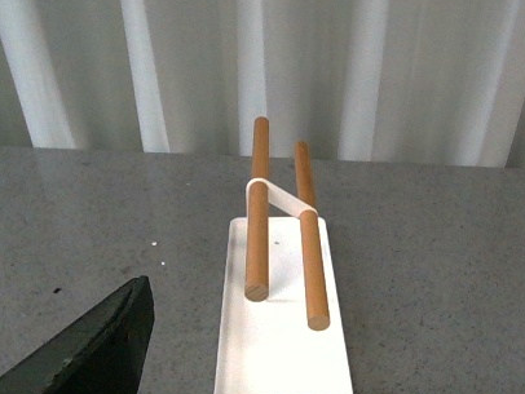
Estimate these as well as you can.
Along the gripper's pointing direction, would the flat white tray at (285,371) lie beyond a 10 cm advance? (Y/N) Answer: Y.
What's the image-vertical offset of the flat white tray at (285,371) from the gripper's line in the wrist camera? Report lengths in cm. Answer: 26.3 cm down.
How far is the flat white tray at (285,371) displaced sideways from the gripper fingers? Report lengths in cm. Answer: 2.8 cm left.
